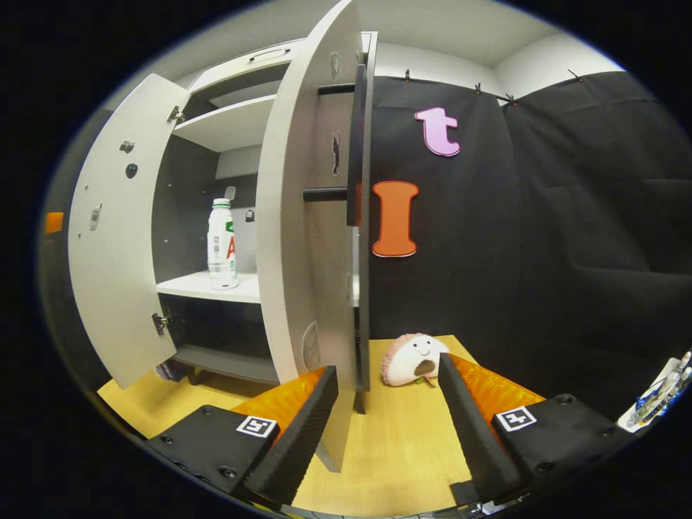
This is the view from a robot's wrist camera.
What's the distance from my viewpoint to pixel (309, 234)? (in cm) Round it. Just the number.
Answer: 20
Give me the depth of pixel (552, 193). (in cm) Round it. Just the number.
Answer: 61
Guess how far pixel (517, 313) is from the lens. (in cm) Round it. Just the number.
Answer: 77
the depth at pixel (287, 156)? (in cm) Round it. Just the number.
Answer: 14
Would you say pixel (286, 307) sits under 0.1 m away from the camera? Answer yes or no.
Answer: no
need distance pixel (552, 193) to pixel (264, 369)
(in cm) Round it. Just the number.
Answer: 119
